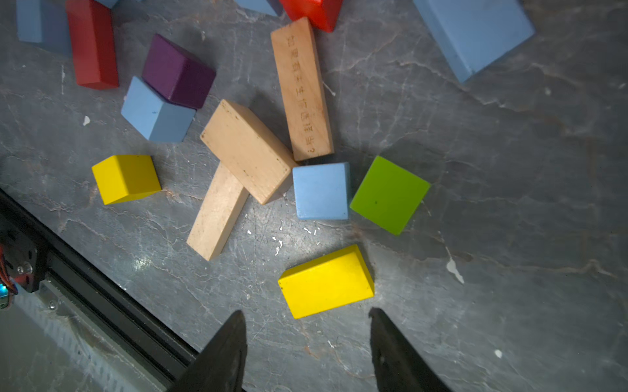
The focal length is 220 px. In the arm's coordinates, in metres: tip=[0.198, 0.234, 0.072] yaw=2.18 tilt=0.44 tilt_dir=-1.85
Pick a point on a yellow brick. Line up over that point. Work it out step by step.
Yellow brick: at (325, 282)
Spot straight below the gripper: (330, 267)
Offset right in the image ≈ -0.002 m
Offset up in the image ≈ -0.010 m
Image right, in the arm's axes = (cos(yaw), sin(yaw)) = (cos(2.18), sin(2.18)) = (-0.572, 0.820)
Image up, in the arm's axes = (-sin(yaw), cos(yaw)) = (-0.820, -0.572)
Move = offset right × image right + offset up × image up = -0.002 × (-0.572, 0.820) + (-0.010) × (-0.820, -0.572) = (0.009, 0.004) m
New position = tip + move = (0.198, 0.234) + (0.009, 0.004) = (0.207, 0.238) m
Length of the move = √(0.009² + 0.004²) = 0.010 m
Lined up to begin with (within 0.02 m)? 0.010 < 0.02, so yes
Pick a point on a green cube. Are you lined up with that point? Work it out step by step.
Green cube: at (389, 195)
Spot straight below the gripper: (330, 267)
Offset right in the image ≈ 0.032 m
Offset up in the image ≈ 0.048 m
Image right, in the arm's axes = (cos(yaw), sin(yaw)) = (cos(2.18), sin(2.18)) = (-0.572, 0.820)
Image up, in the arm's axes = (-sin(yaw), cos(yaw)) = (-0.820, -0.572)
Move = offset right × image right + offset up × image up = 0.032 × (-0.572, 0.820) + 0.048 × (-0.820, -0.572) = (-0.058, -0.001) m
New position = tip + move = (0.198, 0.234) + (-0.058, -0.001) = (0.140, 0.233) m
Length of the move = √((-0.058)² + (-0.001)²) = 0.058 m
Lined up (within 0.02 m)? 0.058 ≥ 0.02, so no
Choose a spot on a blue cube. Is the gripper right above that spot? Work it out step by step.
Blue cube: at (321, 190)
Spot straight below the gripper: (330, 267)
Offset right in the image ≈ -0.004 m
Offset up in the image ≈ 0.049 m
Image right, in the arm's axes = (cos(yaw), sin(yaw)) = (cos(2.18), sin(2.18)) = (-0.572, 0.820)
Image up, in the arm's axes = (-sin(yaw), cos(yaw)) = (-0.820, -0.572)
Move = offset right × image right + offset up × image up = -0.004 × (-0.572, 0.820) + 0.049 × (-0.820, -0.572) = (-0.038, -0.031) m
New position = tip + move = (0.198, 0.234) + (-0.038, -0.031) = (0.160, 0.203) m
Length of the move = √((-0.038)² + (-0.031)²) = 0.049 m
Lined up (within 0.02 m)? 0.049 ≥ 0.02, so no
